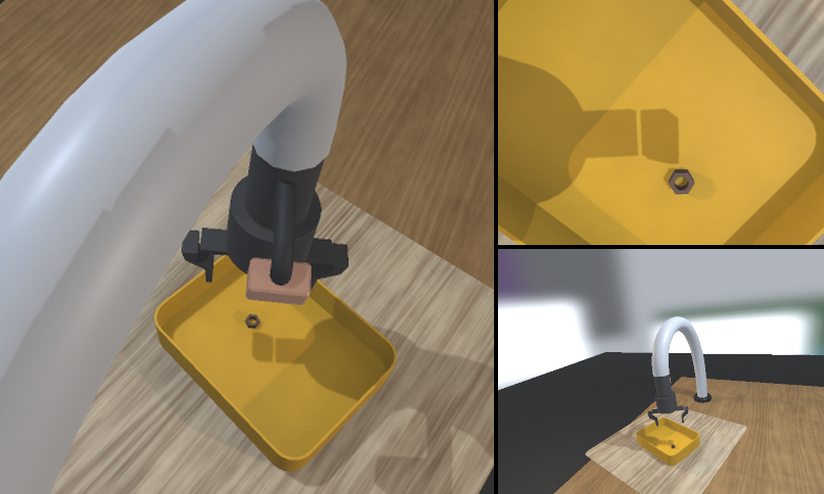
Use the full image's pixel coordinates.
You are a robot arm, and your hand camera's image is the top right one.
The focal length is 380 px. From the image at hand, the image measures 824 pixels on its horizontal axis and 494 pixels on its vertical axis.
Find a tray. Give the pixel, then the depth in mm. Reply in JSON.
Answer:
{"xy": [633, 109], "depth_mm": 212}

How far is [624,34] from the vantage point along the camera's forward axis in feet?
0.67

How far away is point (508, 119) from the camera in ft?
0.70

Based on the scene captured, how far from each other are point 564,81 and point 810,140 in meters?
0.14

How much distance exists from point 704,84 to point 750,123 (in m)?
0.04

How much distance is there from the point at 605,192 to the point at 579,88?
6.2cm

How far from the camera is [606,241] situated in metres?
0.23

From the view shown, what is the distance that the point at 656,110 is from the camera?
21.2 cm

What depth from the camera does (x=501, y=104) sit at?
21.1 centimetres

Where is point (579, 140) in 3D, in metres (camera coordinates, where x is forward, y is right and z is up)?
(0.215, -0.046, -0.010)

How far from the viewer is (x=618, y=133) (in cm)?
21.4

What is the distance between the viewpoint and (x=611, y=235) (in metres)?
0.23

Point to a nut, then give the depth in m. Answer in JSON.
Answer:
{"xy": [681, 188], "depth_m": 0.217}

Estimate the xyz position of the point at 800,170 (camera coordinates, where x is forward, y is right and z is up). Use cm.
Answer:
(22.0, 8.4, -2.9)

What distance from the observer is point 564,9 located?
7.89 inches
